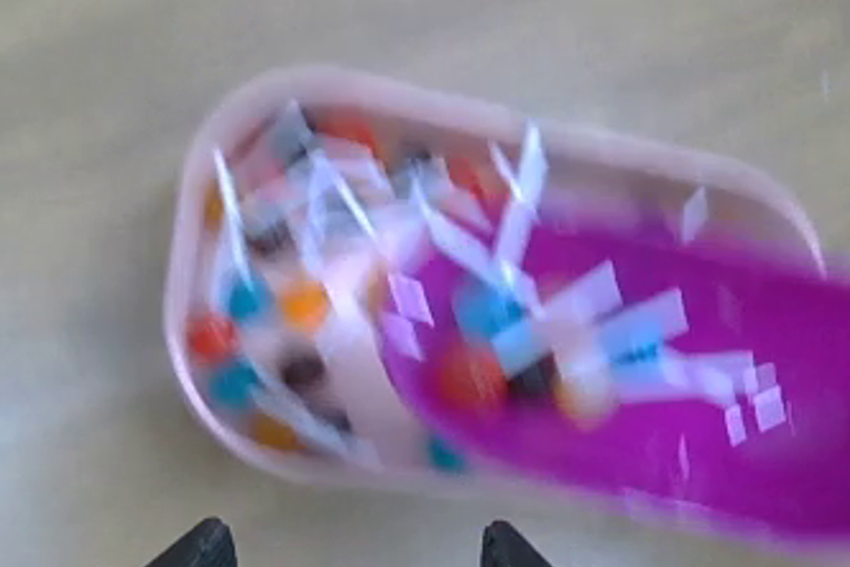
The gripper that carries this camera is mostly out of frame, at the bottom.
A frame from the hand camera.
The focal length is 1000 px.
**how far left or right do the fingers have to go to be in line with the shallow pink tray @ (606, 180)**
Right 2.9 inches.

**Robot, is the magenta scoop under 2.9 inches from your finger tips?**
No.

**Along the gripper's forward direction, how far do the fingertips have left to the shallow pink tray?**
~7.2 inches.

